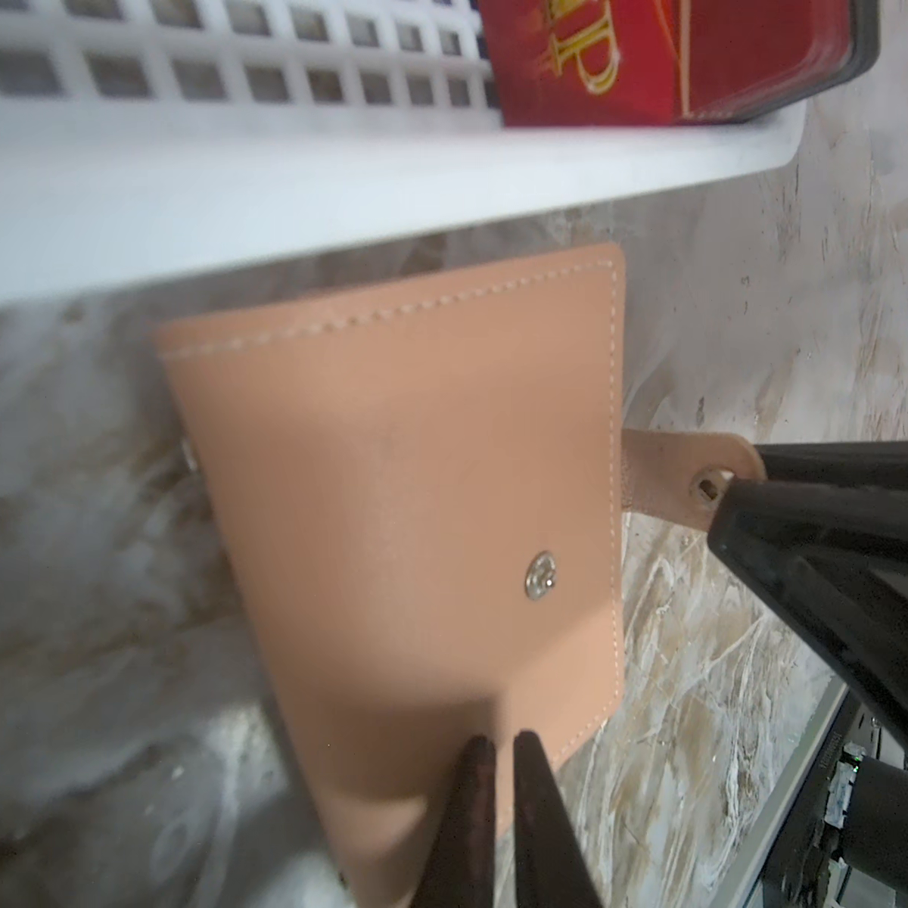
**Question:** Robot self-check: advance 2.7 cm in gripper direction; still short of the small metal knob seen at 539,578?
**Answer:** No

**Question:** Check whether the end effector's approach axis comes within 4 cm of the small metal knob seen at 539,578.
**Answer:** Yes

